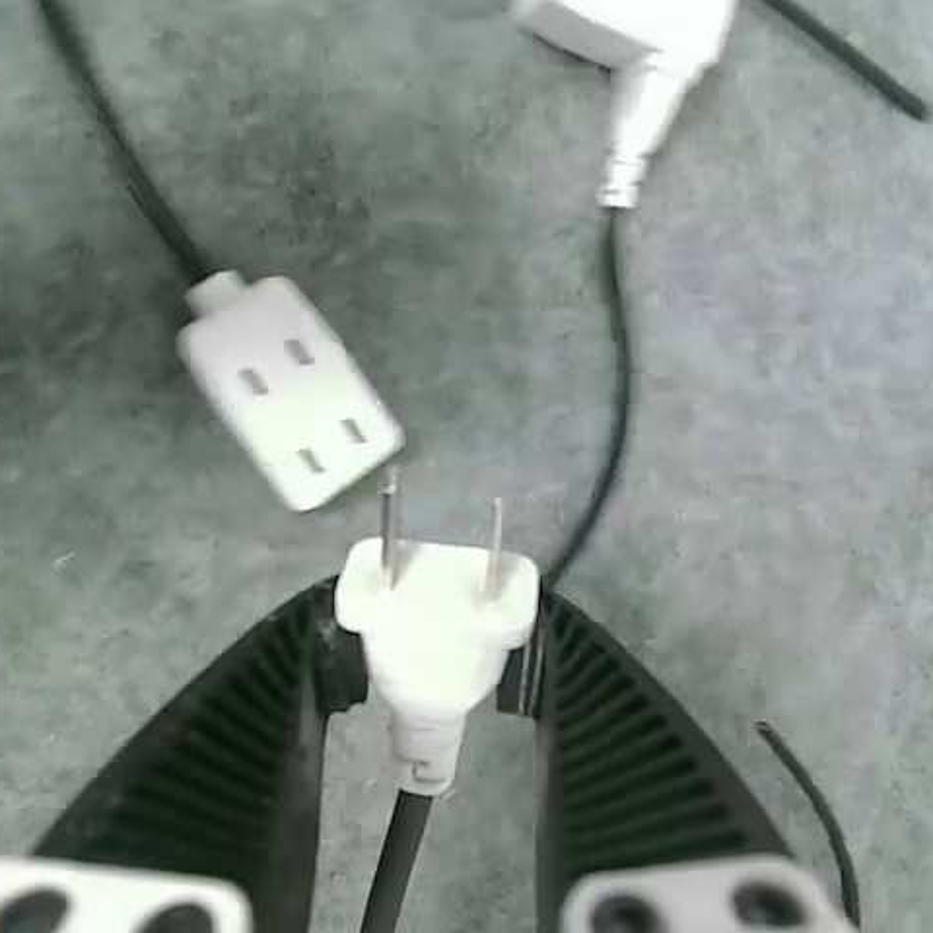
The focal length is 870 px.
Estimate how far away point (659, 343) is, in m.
0.250
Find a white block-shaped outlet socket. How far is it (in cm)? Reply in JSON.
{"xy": [286, 387], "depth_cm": 19.9}
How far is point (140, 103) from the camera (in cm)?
20.7
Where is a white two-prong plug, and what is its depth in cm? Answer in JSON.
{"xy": [434, 607], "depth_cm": 12.3}
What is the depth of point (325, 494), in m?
0.201
